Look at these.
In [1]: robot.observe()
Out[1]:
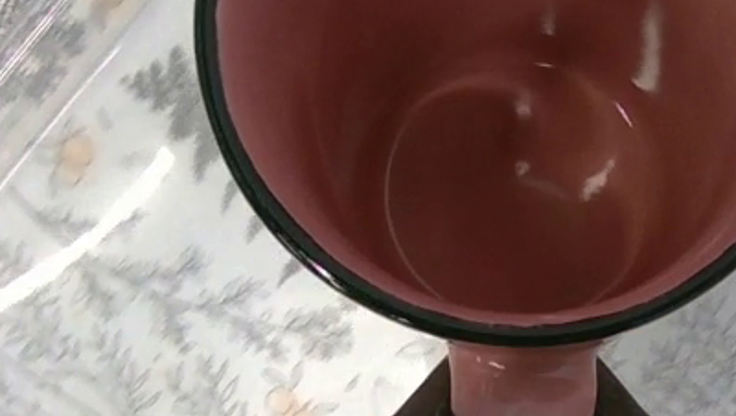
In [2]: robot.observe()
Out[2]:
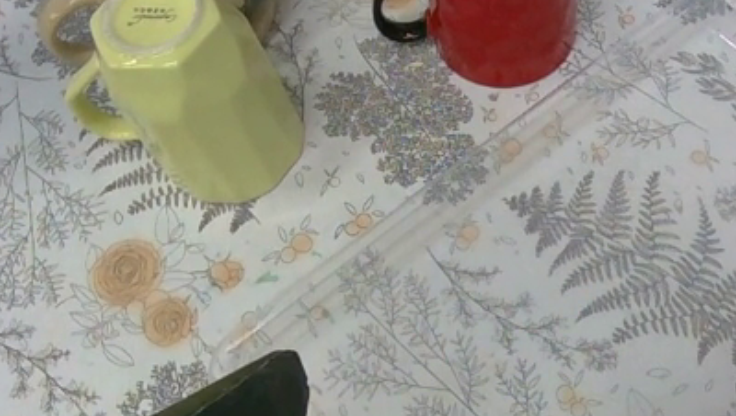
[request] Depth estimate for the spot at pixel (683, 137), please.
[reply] 445 millimeters
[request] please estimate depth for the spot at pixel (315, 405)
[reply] 417 millimeters
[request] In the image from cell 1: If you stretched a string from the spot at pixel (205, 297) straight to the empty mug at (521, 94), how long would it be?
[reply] 154 millimeters
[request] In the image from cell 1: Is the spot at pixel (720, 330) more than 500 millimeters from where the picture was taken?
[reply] No
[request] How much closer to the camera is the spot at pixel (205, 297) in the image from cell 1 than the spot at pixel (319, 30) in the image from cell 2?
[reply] 251 millimeters
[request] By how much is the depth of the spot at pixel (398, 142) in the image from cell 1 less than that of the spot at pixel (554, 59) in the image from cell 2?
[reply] 313 millimeters
